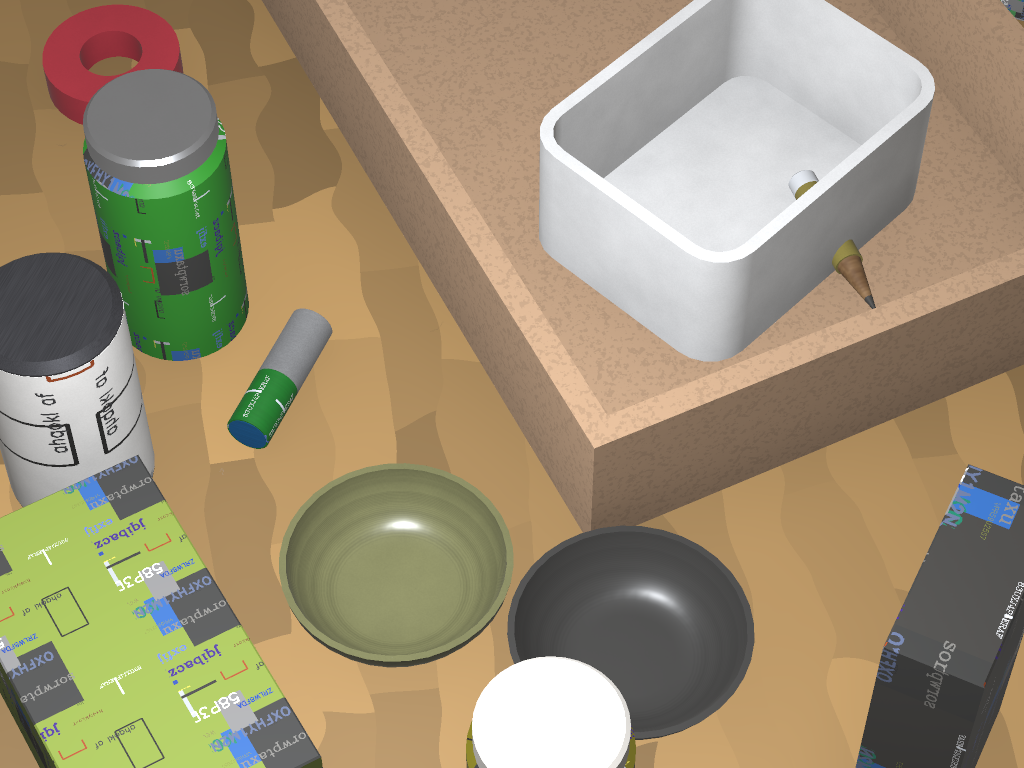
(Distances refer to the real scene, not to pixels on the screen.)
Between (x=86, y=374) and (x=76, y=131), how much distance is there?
0.265 m

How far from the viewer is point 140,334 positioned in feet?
3.813

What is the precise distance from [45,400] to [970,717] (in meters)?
0.402

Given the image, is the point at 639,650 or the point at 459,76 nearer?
the point at 639,650

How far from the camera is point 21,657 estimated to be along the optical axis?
1.002 metres

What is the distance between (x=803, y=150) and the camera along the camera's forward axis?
1.250 metres

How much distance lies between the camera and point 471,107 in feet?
4.172

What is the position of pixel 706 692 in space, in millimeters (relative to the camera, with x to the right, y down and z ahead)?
(83, 131, 1059)

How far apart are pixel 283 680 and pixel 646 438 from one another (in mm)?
188

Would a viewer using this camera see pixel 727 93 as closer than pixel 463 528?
No

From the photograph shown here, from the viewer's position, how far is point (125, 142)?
3.514ft

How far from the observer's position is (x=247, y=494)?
1133 millimetres

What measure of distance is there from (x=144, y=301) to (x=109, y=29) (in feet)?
0.684

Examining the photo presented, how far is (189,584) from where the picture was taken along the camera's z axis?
1022 mm

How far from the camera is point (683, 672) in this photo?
1.073 m

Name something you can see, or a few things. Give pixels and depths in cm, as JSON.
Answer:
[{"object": "battery", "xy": [279, 379], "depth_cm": 114.7}]

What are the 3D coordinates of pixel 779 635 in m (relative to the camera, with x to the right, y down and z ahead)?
(0.117, 0.110, 1.088)

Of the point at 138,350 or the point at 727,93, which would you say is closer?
the point at 138,350
